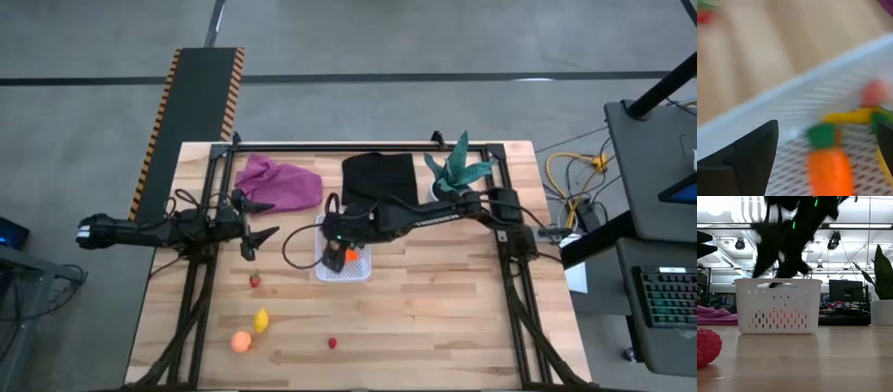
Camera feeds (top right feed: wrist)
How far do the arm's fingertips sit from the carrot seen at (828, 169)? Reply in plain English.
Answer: Straight-line range from the fingertips to the carrot seen at (828, 169): 68 millimeters.
